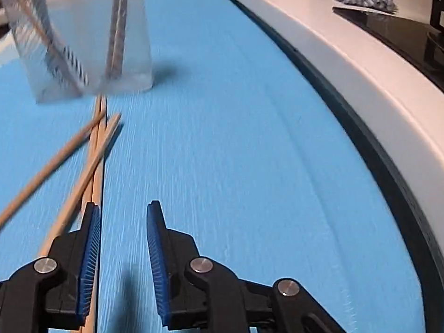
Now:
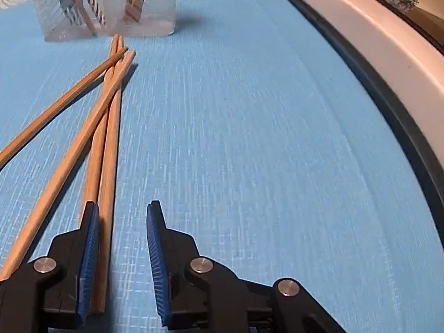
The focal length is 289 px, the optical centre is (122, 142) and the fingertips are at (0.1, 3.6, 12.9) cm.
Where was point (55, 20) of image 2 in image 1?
[44, 82]
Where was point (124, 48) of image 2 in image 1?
[107, 107]
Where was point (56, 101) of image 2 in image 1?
[48, 162]
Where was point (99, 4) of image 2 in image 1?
[81, 65]
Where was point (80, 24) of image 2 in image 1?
[67, 85]
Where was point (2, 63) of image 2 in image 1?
out of view
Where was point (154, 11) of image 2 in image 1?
[133, 67]
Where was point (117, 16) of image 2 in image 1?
[99, 76]
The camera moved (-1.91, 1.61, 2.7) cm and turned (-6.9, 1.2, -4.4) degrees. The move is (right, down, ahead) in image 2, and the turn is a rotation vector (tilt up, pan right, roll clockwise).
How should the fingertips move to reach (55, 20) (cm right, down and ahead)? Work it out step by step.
In image 1: (44, 82)
Lens distortion: too large to triangulate
Estimated depth ~ 27.6 cm
Right of the camera ~ -6.9 cm
Down from the camera ~ -12.6 cm
Offset = (right, down, depth) - fingertips = (-6.9, -12.6, 27.6) - (0.1, 3.6, 12.9) = (-7.0, -16.2, 14.7) cm
Would closing now pinch that exact spot? no
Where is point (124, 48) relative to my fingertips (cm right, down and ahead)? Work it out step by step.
In image 1: (107, 107)
Lens distortion: too large to triangulate
Estimated depth ~ 24.7 cm
Right of the camera ~ 0.2 cm
Down from the camera ~ -8.3 cm
Offset = (right, down, depth) - fingertips = (0.2, -8.3, 24.7) - (0.1, 3.6, 12.9) = (0.1, -11.9, 11.8) cm
Would closing now pinch that exact spot? no
